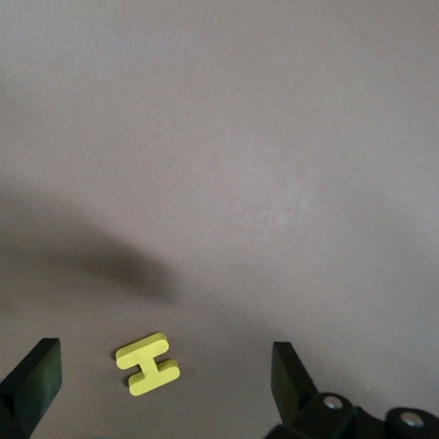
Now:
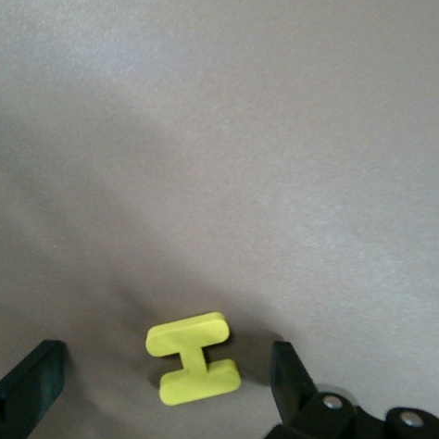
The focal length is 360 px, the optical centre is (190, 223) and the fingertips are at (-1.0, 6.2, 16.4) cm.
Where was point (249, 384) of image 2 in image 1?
[186, 373]
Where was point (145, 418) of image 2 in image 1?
[121, 404]
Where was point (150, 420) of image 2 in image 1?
[125, 406]
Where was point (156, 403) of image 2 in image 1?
[128, 395]
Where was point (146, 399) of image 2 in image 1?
[120, 394]
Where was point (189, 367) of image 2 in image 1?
[146, 371]
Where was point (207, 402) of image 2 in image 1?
[160, 389]
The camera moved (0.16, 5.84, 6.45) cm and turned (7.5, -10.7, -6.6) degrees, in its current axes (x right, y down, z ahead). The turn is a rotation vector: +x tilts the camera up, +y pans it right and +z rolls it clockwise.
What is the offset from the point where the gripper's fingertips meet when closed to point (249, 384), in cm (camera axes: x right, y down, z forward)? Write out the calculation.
Same point in image 1: (186, 373)
Lens distortion: small
With the camera's turn undone = (186, 373) rotated by (-7.5, 10.7, 6.6) degrees = (234, 436)
Shift in y = 436 - 384 = 52 px
Pixels from centre = 436 - 223 = 213 px
Depth = (focal length × move down - pixels from centre × move ahead) / shift = (360 × 5.84 - 213 × 6.45) / 52 = (2102.4 - 1373.85) / 52 = 728.55 / 52 = 14.0 cm
Right of the camera = (x - centre x) × depth / focal length = (249 - 190) × 14.0 / 360 = 2.3 cm
Down from the camera = (y - centre y) × depth / focal length = (384 - 223) × 14.0 / 360 = 6.3 cm
Offset = (right, down, depth) - fingertips = (2.3, 6.3, 14.0) - (-1.0, 6.2, 16.4) = (3.3, 0.1, -2.4) cm
If I closed now, would that point be between the fingertips? maybe
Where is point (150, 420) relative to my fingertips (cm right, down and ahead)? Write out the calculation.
Same point in image 1: (125, 406)
Lens distortion: small
With the camera's turn undone = (125, 406) rotated by (-7.5, 10.7, 6.6) degrees = (166, 459)
Shift in y = 459 - 420 = 39 px
Pixels from centre = 459 - 223 = 236 px
Depth = (focal length × move down - pixels from centre × move ahead) / shift = (360 × 5.84 - 236 × 6.45) / 39 = (2102.4 - 1522.2) / 39 = 580.2 / 39 = 14.9 cm
Right of the camera = (x - centre x) × depth / focal length = (150 - 190) × 14.9 / 360 = -1.7 cm
Down from the camera = (y - centre y) × depth / focal length = (420 - 223) × 14.9 / 360 = 8.2 cm
Offset = (right, down, depth) - fingertips = (-1.7, 8.2, 14.9) - (-1.0, 6.2, 16.4) = (-0.7, 2.0, -1.5) cm
If I closed now, would that point be between the fingertips? no
